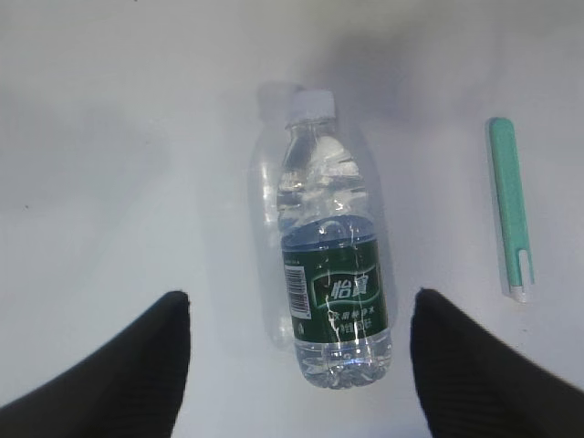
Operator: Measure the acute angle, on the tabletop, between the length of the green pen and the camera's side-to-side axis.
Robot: 83 degrees
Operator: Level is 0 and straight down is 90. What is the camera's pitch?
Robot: 86 degrees
